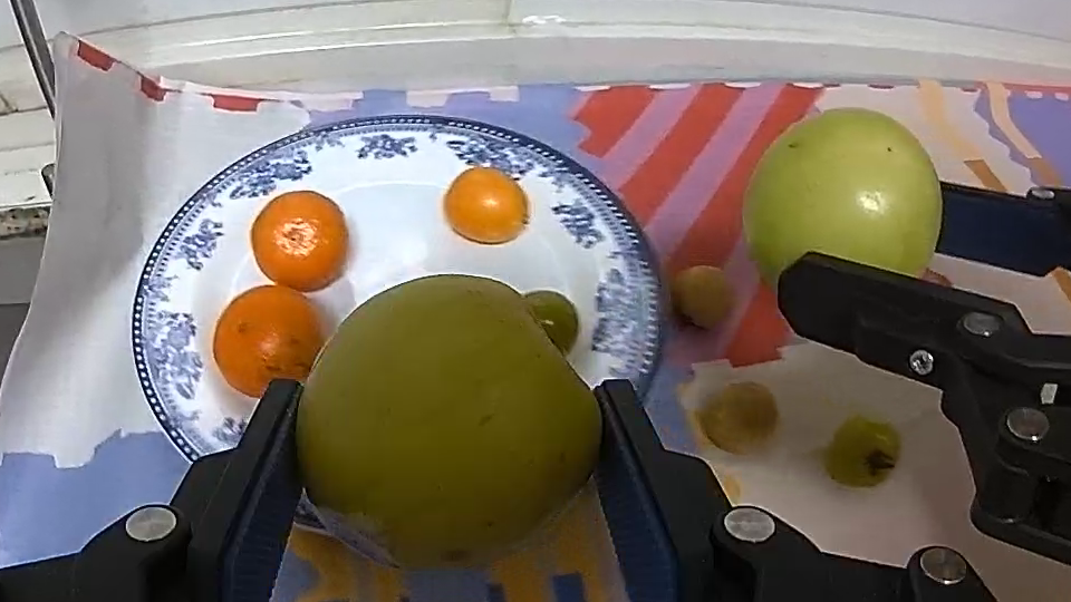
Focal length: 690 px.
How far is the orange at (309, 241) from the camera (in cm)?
27.7
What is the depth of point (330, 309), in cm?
27.7
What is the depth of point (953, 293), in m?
0.10
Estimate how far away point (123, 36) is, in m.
0.34
